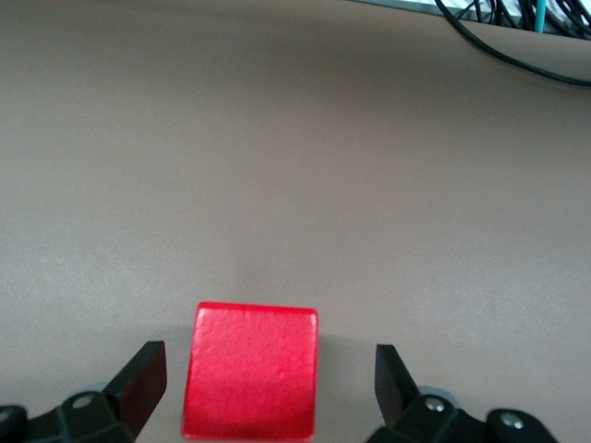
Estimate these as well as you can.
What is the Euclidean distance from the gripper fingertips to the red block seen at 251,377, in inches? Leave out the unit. 1.0
